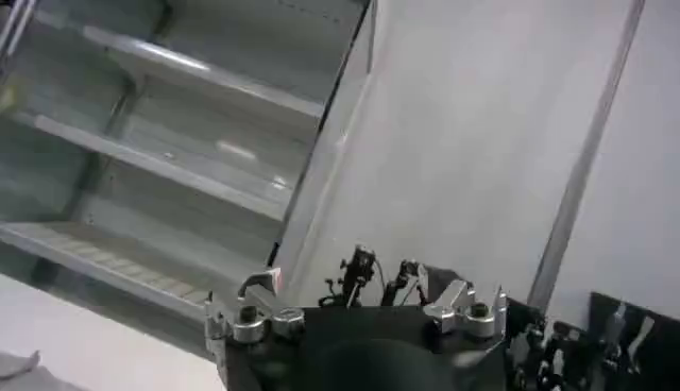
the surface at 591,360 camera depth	1.100 m.
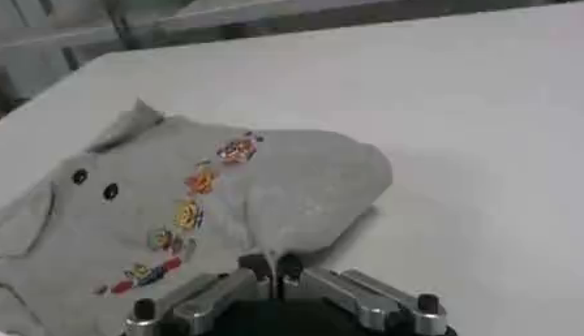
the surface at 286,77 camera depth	0.471 m.
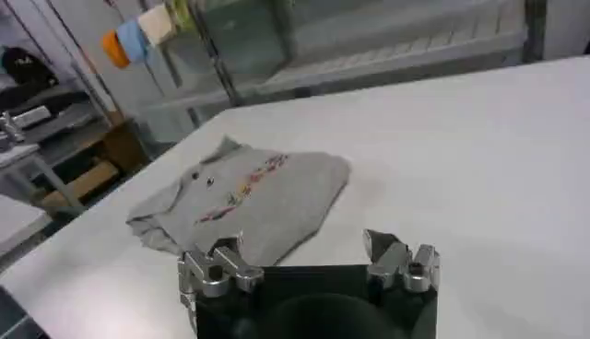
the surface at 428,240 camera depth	0.265 m.
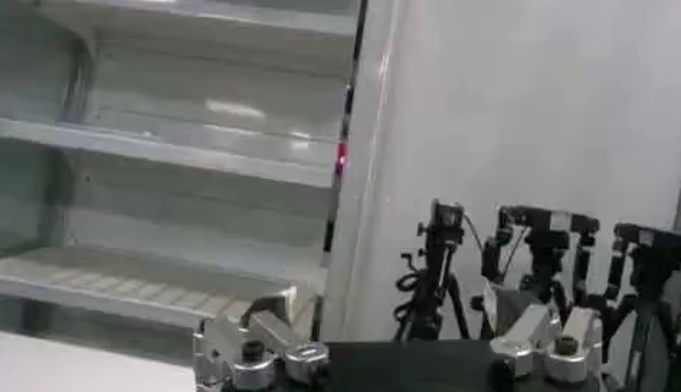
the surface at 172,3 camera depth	1.152 m.
